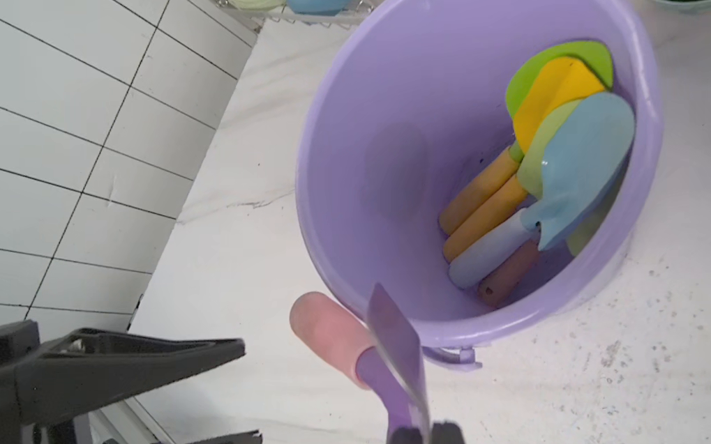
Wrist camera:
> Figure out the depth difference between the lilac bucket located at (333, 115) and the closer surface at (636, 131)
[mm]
approximately 125 millimetres
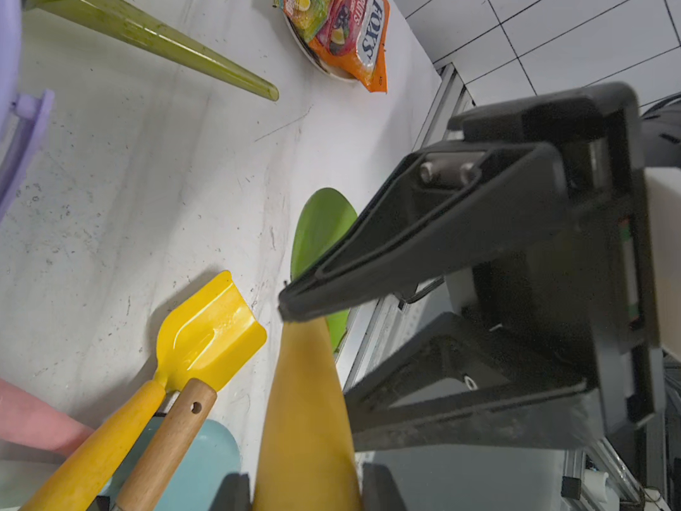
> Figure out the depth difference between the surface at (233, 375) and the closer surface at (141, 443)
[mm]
approximately 79 millimetres
